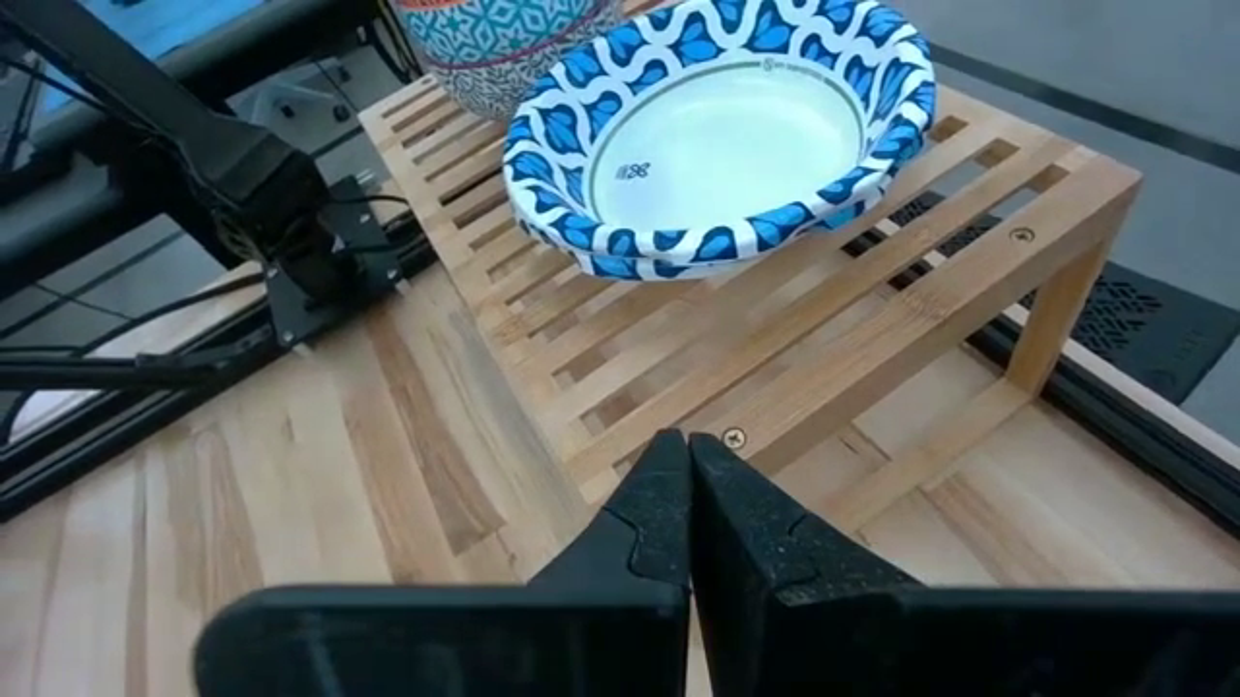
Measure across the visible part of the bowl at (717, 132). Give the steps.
True size: about 17.4 cm
Edges: (512, 200), (929, 61)
Size in the image = sqrt((929 - 512)^2 + (200 - 61)^2) = 440 px
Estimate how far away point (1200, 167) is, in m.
1.378
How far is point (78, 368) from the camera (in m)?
0.514
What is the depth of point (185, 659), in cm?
43.1
